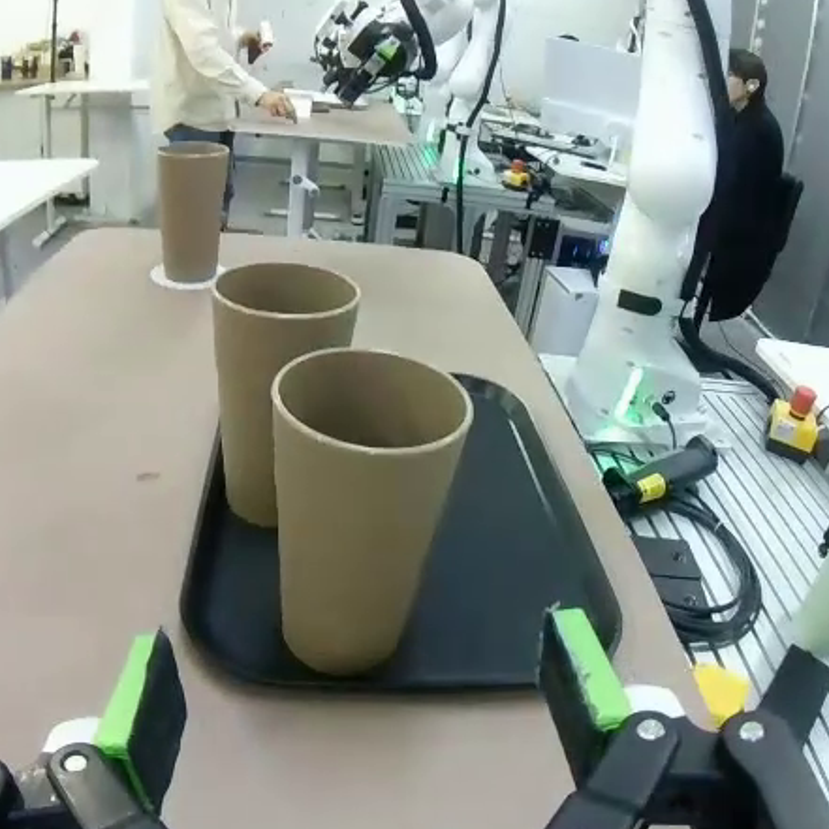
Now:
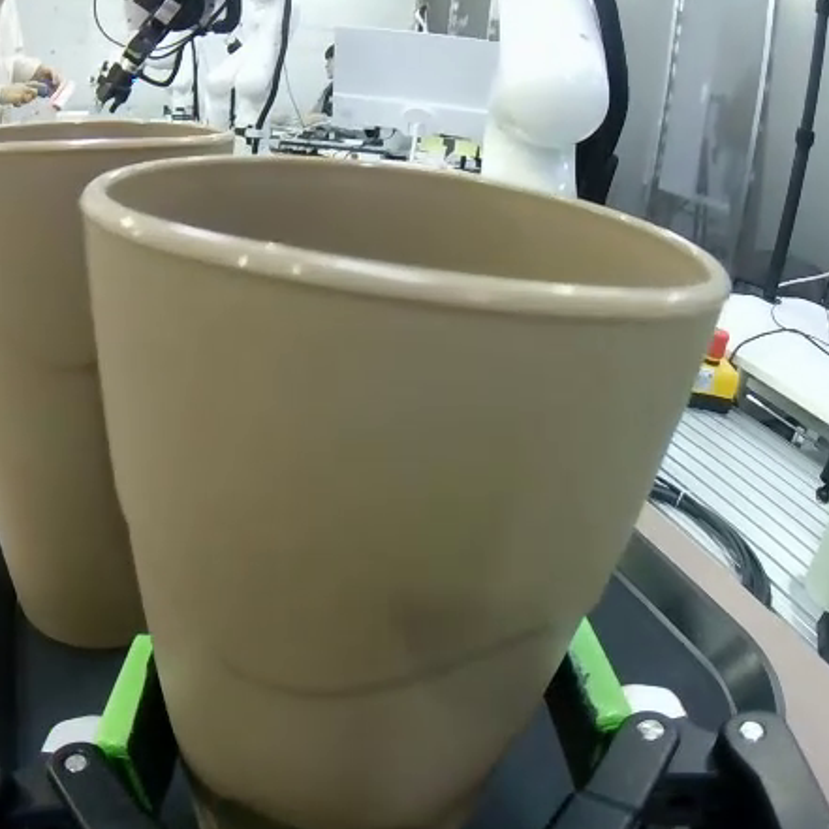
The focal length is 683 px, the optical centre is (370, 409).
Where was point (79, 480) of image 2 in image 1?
[268, 448]
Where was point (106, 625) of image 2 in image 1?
[268, 518]
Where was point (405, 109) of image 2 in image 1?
[607, 122]
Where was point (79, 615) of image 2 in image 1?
[255, 511]
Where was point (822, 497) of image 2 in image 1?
[822, 551]
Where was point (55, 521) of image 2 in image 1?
[253, 464]
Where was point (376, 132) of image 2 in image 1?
[581, 138]
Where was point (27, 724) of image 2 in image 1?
[218, 558]
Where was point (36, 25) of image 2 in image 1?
out of view
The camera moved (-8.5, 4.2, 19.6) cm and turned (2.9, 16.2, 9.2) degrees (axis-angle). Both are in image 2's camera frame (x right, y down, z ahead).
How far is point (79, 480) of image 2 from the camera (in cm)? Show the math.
Same point in image 1: (268, 448)
Lens distortion: too large to triangulate
Estimated depth ≈ 16.9 cm
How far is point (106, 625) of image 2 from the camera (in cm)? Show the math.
Same point in image 1: (268, 518)
Lens distortion: too large to triangulate
Estimated depth ≈ 20.0 cm
